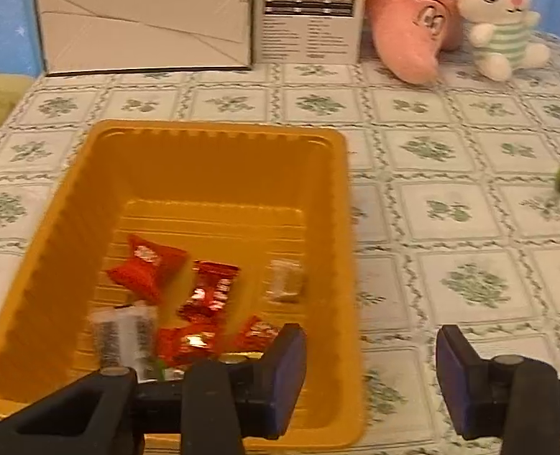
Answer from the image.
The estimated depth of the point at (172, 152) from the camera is 44 centimetres.
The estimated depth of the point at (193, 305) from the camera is 36 centimetres.
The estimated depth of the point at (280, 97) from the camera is 60 centimetres.
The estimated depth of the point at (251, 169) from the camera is 45 centimetres.
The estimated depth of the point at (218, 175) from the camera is 45 centimetres.
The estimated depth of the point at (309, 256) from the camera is 41 centimetres.
